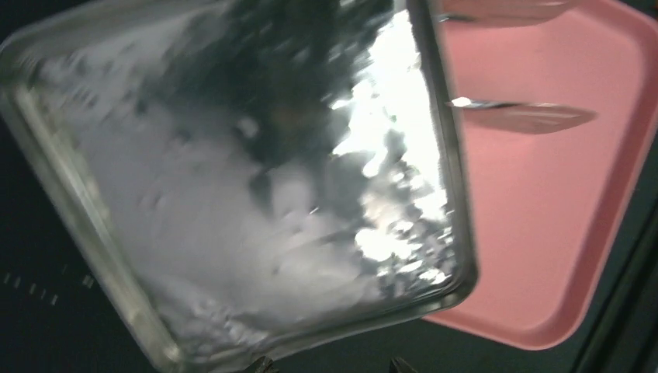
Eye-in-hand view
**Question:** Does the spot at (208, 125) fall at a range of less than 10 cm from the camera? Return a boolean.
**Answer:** false

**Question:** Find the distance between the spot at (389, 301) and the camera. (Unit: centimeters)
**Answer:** 19 cm

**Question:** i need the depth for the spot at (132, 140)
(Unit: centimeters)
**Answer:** 16 cm

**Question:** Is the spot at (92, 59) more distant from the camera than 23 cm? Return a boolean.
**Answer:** false

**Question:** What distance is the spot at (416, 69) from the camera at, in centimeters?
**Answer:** 16 cm

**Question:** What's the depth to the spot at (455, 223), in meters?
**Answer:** 0.18 m

